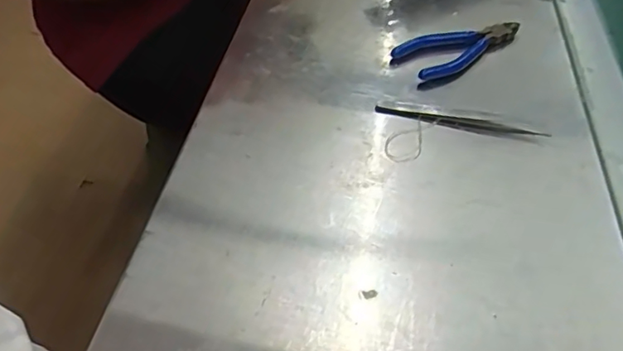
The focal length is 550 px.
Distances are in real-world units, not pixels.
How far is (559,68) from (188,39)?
414 millimetres

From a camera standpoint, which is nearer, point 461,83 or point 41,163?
point 461,83

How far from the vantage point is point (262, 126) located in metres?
0.41

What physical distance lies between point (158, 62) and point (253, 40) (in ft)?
0.69

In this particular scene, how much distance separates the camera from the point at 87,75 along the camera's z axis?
75.4cm

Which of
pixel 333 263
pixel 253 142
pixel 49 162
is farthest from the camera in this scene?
pixel 49 162

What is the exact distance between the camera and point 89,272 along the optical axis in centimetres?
124.6

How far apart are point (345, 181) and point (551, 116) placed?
0.587ft

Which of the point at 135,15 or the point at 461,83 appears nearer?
the point at 461,83

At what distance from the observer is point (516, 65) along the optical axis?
480 millimetres

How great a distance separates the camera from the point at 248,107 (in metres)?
0.42

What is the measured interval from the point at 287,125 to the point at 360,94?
0.07 metres

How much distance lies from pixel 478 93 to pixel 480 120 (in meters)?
0.04

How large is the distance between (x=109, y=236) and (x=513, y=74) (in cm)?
102.8

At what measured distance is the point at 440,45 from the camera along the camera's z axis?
0.49m

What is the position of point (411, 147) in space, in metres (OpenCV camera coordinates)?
(0.073, -0.020, 0.401)

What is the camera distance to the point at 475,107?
44.8 cm

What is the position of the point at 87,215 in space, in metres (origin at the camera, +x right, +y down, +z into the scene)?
(-0.521, 0.093, 1.280)

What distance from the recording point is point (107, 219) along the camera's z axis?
1.26 metres

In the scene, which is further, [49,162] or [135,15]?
[49,162]

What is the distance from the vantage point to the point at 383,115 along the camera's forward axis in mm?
425

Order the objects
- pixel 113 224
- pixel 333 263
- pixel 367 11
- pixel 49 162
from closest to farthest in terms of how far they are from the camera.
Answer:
pixel 333 263, pixel 367 11, pixel 113 224, pixel 49 162

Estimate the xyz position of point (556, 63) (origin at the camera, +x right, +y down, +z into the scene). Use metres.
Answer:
(0.210, -0.096, 0.472)
